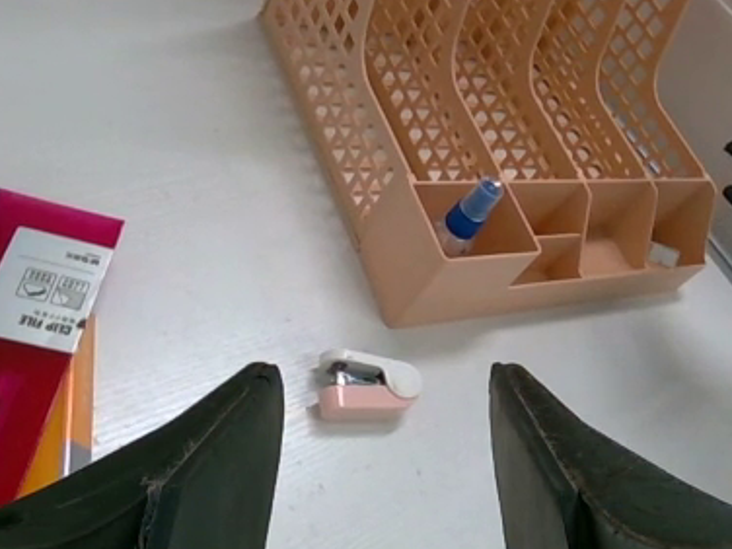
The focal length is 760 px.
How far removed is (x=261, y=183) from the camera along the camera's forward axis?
1.865 ft

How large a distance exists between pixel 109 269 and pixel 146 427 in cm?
10.6

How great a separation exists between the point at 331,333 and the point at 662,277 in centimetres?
31.2

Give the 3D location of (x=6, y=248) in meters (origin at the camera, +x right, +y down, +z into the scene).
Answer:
(-0.196, -0.014, 0.428)

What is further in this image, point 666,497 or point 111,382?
point 111,382

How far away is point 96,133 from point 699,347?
1.738 ft

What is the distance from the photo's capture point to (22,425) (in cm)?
38.2

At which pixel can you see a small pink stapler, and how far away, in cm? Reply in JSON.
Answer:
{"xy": [366, 384], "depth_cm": 47.8}

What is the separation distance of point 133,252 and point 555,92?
0.448m

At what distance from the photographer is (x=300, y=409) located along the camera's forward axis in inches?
18.73

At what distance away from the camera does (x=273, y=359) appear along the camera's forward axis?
1.605 feet

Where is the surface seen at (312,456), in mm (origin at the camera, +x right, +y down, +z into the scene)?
(-32, 110, 462)

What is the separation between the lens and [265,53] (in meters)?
0.652

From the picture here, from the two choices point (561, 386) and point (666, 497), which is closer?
point (666, 497)

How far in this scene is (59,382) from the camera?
39.7cm

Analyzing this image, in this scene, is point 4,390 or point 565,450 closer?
point 565,450

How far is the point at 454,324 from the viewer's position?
56.7cm

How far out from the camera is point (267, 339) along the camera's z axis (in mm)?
496
